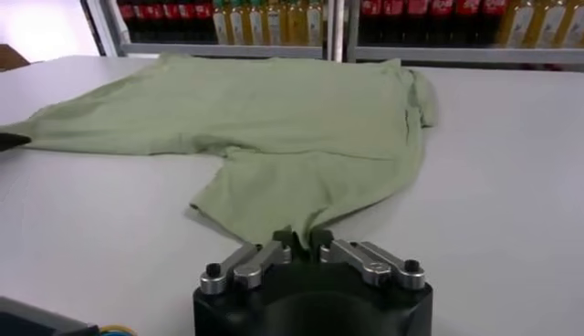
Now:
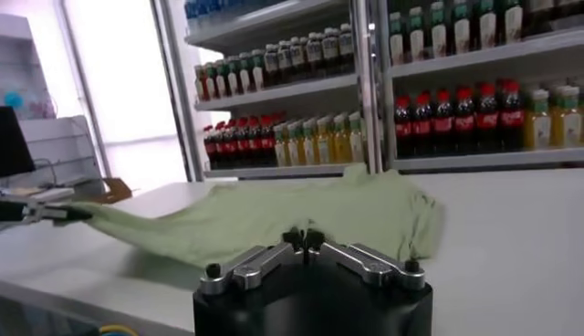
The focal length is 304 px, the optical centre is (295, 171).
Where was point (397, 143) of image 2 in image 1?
[359, 26]
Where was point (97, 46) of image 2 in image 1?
out of view
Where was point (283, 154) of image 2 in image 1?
[224, 28]
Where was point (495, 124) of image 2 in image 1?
[475, 11]
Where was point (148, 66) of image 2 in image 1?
out of view
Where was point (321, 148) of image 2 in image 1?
[271, 23]
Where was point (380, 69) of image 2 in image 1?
out of view
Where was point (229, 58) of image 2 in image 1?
out of view
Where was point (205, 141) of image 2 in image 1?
[118, 0]
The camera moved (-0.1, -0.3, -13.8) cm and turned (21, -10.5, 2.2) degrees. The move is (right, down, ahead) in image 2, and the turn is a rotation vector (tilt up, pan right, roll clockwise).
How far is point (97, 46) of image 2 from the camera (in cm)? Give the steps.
In image 1: out of view, so can't triangulate
Estimated depth ≈ 269.1 cm
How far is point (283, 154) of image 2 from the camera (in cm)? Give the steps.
In image 1: (224, 28)
Lens distortion: small
Without the rotation = (224, 28) rotated by (-21, 10.5, -2.2) degrees = (282, 152)
Shift in y = 152 - 154 = -2 px, too small to triangulate
Estimated depth ≈ 142.0 cm
